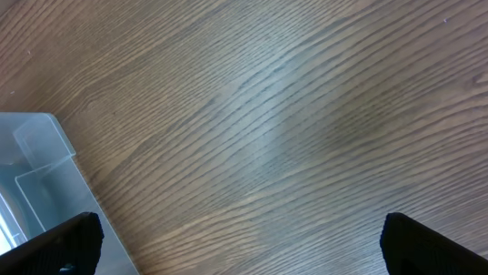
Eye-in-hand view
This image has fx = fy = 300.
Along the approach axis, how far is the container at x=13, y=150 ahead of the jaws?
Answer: 0.236 m
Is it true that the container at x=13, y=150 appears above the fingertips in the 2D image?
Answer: yes
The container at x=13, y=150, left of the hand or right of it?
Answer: left
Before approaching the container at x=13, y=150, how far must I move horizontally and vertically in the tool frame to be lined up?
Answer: 0.275 m to the left, 0.109 m down
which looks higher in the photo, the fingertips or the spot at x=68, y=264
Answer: the fingertips
